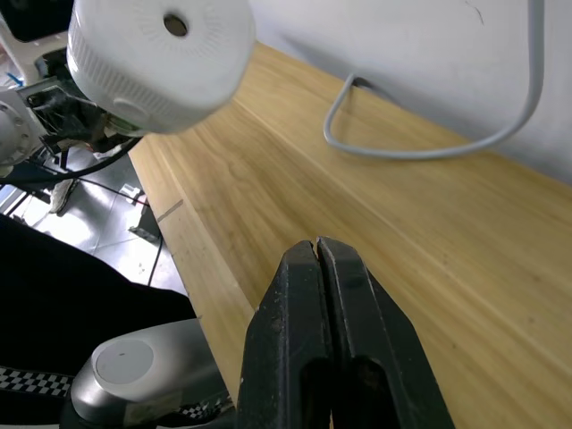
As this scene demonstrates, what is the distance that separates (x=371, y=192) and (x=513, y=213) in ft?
0.338

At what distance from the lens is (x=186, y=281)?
36.1cm

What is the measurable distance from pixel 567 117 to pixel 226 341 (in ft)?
0.980

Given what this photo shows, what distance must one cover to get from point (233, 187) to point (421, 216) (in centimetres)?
21.2

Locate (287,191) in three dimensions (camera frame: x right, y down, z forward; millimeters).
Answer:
(2, -20, 343)

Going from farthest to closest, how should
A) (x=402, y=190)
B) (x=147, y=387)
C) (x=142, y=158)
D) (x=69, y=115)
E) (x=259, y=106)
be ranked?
(x=142, y=158) > (x=259, y=106) > (x=147, y=387) > (x=402, y=190) > (x=69, y=115)

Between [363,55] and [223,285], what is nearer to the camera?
[223,285]

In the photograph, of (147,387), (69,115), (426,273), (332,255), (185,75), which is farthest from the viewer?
(147,387)

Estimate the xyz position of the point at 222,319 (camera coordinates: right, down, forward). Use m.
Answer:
(-0.055, 0.095, 0.306)

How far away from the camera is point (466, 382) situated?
0.191 meters

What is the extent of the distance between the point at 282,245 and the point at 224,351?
0.101 metres

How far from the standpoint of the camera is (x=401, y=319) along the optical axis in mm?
67

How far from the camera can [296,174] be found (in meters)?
0.351

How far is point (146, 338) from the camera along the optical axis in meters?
0.387

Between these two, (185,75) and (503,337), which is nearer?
(185,75)

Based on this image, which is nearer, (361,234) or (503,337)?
(503,337)

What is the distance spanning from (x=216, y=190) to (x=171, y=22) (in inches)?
12.08

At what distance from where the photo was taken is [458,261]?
0.748ft

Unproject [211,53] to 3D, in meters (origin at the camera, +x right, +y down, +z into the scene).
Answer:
(-0.023, -0.050, 0.109)

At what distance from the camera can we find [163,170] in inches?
19.97

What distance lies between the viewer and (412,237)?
0.827 ft

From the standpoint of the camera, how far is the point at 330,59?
472 millimetres

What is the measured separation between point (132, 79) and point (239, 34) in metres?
0.036
